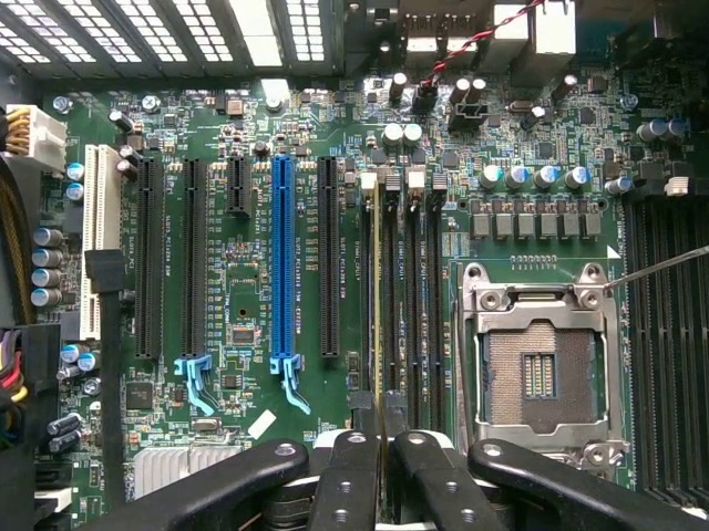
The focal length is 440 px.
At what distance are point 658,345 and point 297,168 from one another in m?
0.190

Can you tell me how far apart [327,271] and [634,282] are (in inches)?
5.74

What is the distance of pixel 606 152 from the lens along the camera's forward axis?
211mm

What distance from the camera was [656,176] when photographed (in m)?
0.206

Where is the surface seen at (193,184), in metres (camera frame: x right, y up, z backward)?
(-0.074, 0.040, -0.201)

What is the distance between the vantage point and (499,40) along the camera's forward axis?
0.187 m

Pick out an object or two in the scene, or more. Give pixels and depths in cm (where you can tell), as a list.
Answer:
- empty processor socket (540, 370): 20.0 cm
- ram (377, 310)
- motherboard (233, 277): 20.5 cm

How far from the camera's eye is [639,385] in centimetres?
20.3

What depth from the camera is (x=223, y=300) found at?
0.204 m

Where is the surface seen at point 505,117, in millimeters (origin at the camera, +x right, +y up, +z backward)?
(74, 75, -212)

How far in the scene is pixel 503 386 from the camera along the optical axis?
20.0 cm

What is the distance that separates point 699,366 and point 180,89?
28.1cm

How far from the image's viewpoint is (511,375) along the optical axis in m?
0.200

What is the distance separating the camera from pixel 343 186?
0.682 feet

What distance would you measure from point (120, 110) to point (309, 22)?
0.105 meters
